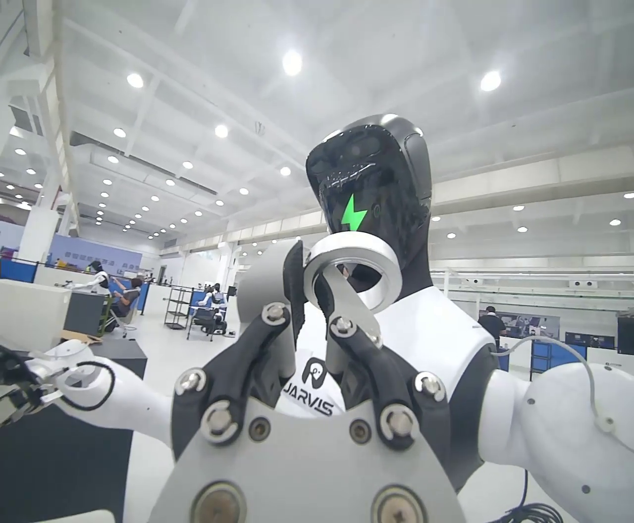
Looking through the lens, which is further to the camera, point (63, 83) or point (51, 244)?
point (51, 244)

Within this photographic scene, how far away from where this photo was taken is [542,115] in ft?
11.309

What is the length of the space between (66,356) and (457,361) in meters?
0.589

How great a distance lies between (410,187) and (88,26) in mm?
5477

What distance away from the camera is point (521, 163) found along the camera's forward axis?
4.308 metres

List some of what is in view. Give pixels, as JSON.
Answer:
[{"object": "silver metal ring", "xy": [351, 269]}]

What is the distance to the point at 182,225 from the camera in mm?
7601

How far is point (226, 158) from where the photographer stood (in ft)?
17.601

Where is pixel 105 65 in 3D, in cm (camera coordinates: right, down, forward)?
(-338.4, -329.9, 353.6)

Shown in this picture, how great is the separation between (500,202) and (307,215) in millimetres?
4693

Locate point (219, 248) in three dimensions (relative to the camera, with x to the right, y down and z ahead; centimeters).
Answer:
(-282.7, -50.2, 743.4)

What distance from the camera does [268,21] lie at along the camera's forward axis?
292.9 centimetres

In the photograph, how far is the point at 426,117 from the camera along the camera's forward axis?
3.895 metres

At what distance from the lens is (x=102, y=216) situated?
6835 millimetres

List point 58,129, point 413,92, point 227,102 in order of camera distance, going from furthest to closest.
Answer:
point 58,129
point 227,102
point 413,92

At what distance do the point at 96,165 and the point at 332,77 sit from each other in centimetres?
637.8

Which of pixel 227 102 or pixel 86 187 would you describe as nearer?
pixel 227 102

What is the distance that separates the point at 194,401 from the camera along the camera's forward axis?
6.4 cm
